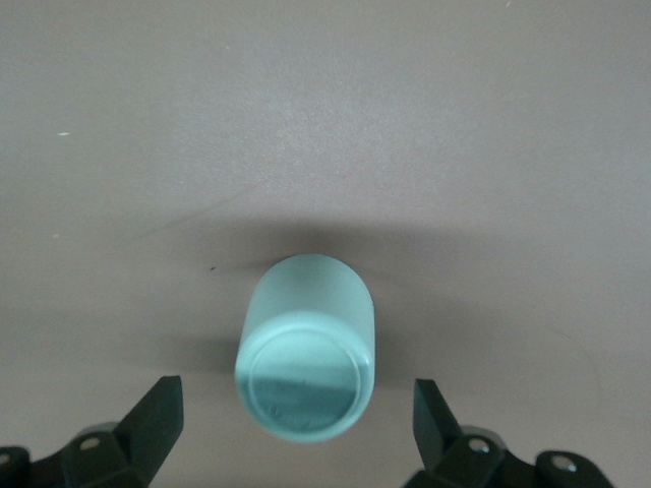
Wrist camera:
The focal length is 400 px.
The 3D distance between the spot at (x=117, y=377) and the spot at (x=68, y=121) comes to 0.15 meters.
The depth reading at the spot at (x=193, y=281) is 0.23 meters.
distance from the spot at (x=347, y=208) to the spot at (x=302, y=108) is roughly 0.06 meters
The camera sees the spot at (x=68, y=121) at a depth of 0.22 meters.
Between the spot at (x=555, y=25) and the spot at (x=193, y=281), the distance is 0.24 meters.
